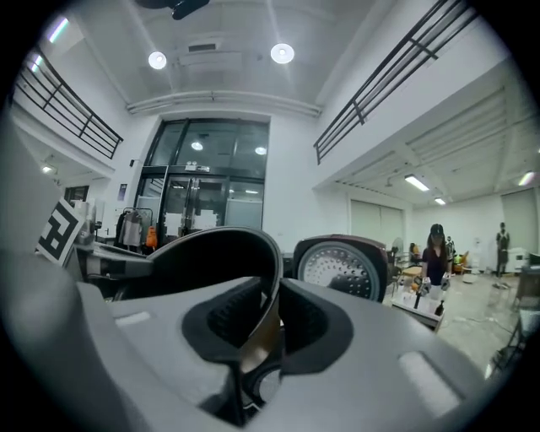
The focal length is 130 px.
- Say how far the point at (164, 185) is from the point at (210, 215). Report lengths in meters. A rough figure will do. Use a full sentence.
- Measured point to point, the point at (164, 185) and the point at (210, 215) are 1.5 m apart.
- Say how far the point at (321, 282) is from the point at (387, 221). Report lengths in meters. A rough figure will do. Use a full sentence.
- Measured point to point, the point at (321, 282) and the point at (387, 221) are 5.1 m apart.
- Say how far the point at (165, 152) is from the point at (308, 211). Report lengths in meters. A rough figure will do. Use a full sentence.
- Measured point to point, the point at (165, 152) and the point at (308, 211) are 4.2 m apart.
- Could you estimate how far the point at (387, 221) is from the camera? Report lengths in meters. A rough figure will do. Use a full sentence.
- Seen from the camera, the point at (387, 221) lies at a depth of 3.5 m.
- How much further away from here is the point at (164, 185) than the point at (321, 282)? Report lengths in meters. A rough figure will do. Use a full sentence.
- Taking the point at (321, 282) as the reference, the point at (164, 185) is farther away by 2.3 m.
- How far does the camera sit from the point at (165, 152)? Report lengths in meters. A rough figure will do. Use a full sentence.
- The point at (165, 152) appears at a camera distance of 2.7 m.
